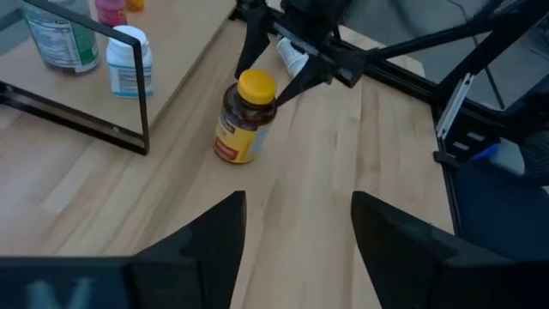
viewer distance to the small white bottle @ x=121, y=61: 31.9 centimeters
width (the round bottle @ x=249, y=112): 6.3 centimeters
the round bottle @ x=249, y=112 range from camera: 33.7 centimeters
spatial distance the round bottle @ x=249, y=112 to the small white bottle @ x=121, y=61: 15.9 centimeters
